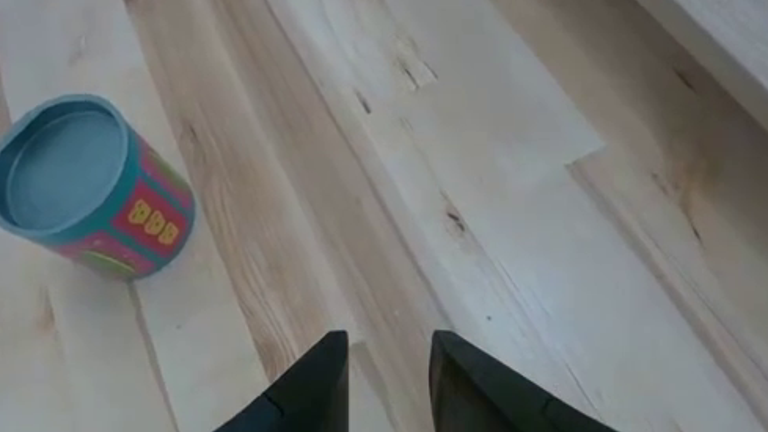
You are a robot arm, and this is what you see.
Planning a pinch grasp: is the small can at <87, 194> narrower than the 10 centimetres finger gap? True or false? True.
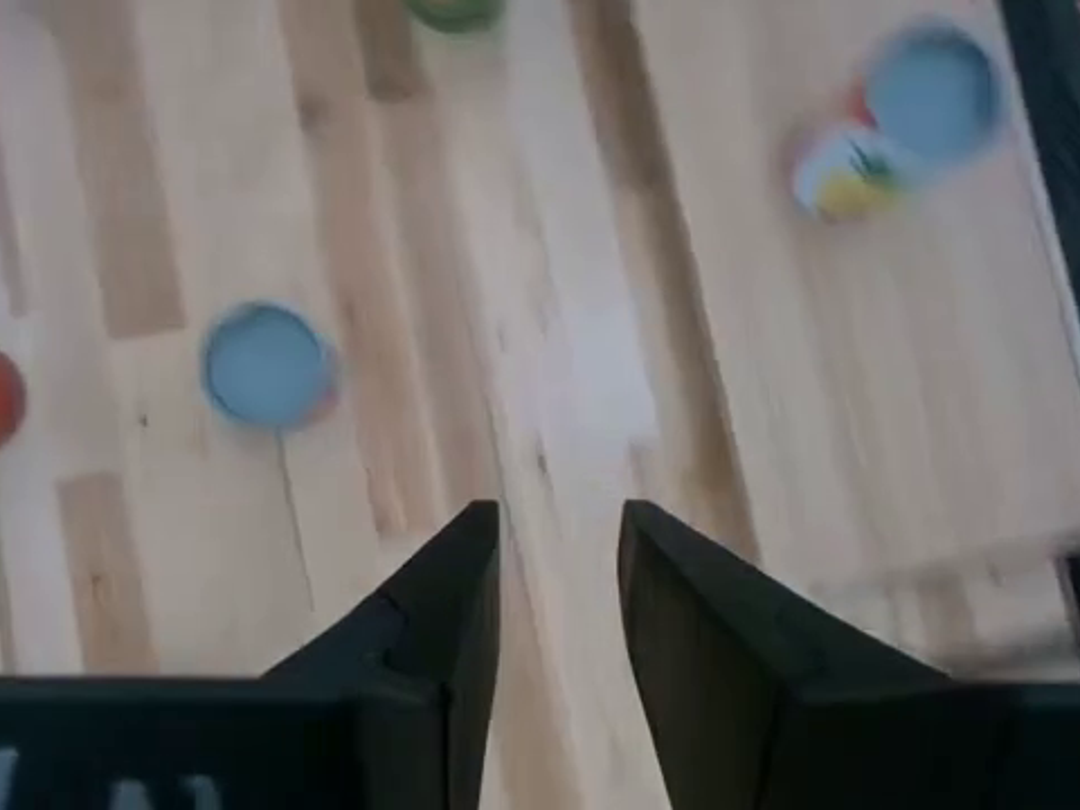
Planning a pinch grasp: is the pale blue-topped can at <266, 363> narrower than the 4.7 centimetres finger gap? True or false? False.
